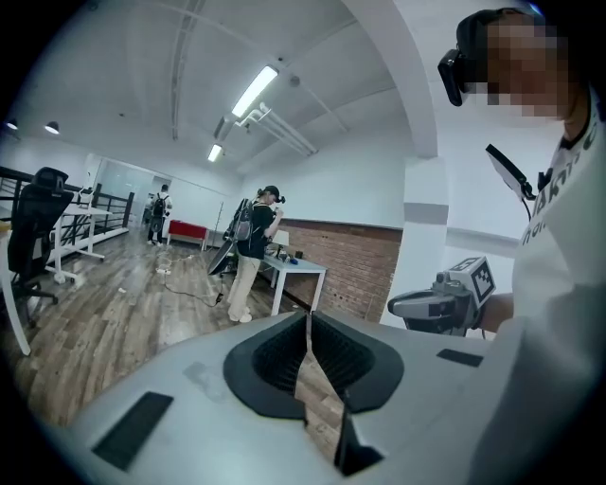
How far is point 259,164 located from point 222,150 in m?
1.152

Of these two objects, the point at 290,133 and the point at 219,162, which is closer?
the point at 290,133

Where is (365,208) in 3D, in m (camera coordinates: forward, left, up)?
(1.714, -0.721, 0.426)

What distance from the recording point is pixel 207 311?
1382 millimetres

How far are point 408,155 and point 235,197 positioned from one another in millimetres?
5372

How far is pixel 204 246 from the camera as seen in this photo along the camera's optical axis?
13.544ft

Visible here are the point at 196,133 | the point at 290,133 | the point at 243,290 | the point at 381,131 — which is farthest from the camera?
the point at 196,133

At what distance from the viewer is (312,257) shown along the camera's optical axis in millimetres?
2301

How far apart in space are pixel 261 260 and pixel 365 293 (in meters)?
1.299

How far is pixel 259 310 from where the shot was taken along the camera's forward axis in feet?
5.914

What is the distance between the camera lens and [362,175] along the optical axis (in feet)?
5.896

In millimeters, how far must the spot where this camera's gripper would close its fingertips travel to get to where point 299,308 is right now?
2334

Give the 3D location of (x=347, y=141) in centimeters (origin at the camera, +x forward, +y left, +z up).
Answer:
(205.0, -65.1, 167.7)

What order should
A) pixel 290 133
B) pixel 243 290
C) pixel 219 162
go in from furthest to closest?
pixel 219 162
pixel 290 133
pixel 243 290

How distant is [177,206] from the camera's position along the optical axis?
3.709 metres

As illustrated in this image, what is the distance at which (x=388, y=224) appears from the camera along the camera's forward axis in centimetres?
149.3

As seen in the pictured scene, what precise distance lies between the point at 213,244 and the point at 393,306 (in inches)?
212.56

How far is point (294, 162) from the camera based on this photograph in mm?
2919

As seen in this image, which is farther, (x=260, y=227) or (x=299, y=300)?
(x=299, y=300)

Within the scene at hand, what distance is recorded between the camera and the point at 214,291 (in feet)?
6.232

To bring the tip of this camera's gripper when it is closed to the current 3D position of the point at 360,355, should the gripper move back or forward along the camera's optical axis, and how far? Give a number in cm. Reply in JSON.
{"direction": "back", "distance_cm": 5.2}

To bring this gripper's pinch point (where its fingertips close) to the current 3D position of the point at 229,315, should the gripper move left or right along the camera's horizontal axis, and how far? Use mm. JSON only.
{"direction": "left", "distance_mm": 883}

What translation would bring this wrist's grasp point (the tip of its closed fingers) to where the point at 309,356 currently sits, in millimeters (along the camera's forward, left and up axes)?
(1043, -6, -1031)

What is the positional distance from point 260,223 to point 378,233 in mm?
1364

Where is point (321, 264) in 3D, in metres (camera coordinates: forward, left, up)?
(2.161, -0.210, -0.338)

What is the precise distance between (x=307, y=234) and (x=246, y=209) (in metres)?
1.273

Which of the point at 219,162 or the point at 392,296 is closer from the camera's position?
the point at 392,296
